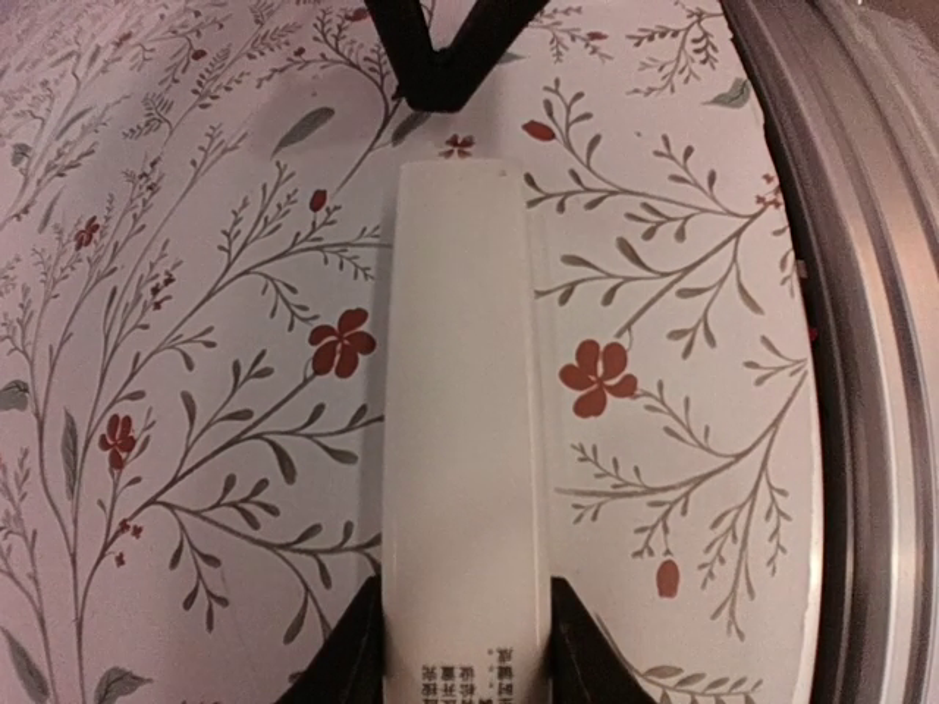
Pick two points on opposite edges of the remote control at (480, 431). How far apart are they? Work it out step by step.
Physical size ≈ 2.8 cm
Edge pixels: (385, 431), (540, 431)
Size in pixels = 540 − 385 = 155 px
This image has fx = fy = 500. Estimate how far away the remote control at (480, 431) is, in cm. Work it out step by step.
Depth = focal length × physical size / size in pixels = 500 × 2.8 / 155 = 9.0 cm
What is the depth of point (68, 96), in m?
0.195
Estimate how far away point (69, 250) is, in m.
0.148
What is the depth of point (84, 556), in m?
0.105
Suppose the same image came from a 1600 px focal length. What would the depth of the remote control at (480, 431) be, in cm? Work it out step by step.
Depth = focal length × physical size / size in pixels = 1600 × 2.8 / 155 = 28.9 cm
